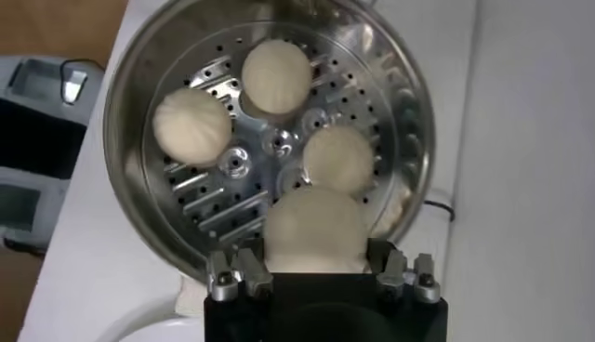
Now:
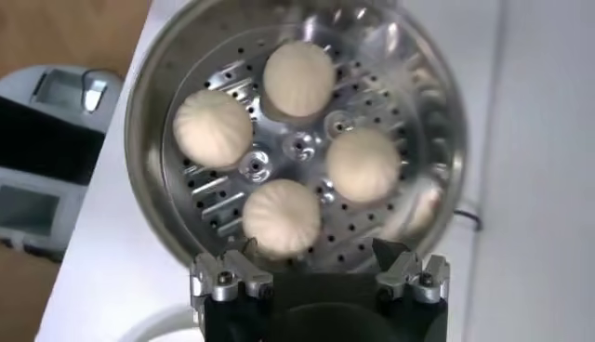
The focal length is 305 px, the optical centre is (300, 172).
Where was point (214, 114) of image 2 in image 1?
[192, 113]
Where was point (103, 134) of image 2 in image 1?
[84, 127]
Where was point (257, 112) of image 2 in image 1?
[236, 110]
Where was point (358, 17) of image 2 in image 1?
[334, 16]
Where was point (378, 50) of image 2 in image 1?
[354, 49]
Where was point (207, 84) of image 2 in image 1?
[187, 82]
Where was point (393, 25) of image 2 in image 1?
[368, 25]
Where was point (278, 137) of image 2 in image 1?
[257, 133]
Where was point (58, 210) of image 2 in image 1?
[39, 204]
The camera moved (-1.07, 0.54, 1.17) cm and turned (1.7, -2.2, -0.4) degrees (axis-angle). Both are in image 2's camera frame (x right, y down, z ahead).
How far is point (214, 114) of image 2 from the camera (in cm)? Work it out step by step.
In image 1: (192, 113)
Lens distortion: small
With the camera's turn undone = (192, 113) rotated by (-1.7, 2.2, 0.4) degrees = (206, 122)
Disparity in x = 206 - 214 = -8 px, too small to triangulate
Depth ≈ 27.8 cm
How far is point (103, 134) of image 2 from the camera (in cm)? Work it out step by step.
In image 1: (84, 127)
Lens distortion: small
With the camera's turn undone = (84, 127) rotated by (-1.7, 2.2, 0.4) degrees = (102, 136)
Disparity in y = 136 - 134 = 2 px, too small to triangulate
Depth ≈ 92.4 cm
